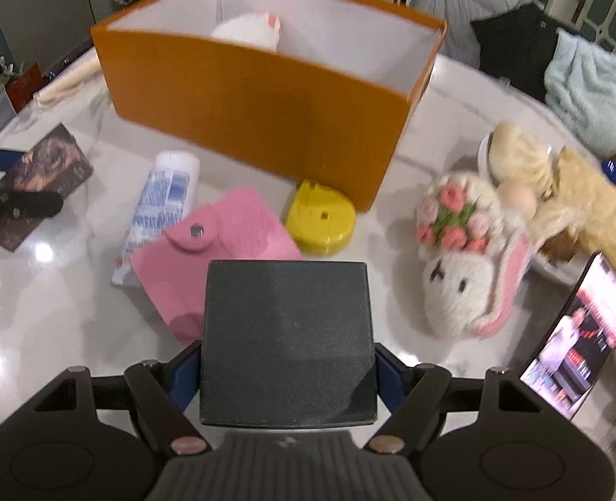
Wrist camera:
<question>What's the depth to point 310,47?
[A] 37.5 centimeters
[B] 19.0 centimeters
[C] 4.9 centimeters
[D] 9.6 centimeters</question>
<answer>A</answer>
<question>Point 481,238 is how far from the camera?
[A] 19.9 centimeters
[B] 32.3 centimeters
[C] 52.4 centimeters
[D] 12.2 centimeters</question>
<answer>A</answer>
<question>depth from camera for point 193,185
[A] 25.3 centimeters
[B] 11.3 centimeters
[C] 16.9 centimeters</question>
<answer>A</answer>
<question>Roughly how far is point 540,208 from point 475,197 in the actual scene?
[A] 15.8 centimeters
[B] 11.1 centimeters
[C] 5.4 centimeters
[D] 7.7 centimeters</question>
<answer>B</answer>
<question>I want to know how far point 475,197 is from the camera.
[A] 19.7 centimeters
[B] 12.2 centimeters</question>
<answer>A</answer>
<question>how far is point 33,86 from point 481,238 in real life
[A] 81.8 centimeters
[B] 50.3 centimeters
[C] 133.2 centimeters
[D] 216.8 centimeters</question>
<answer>D</answer>
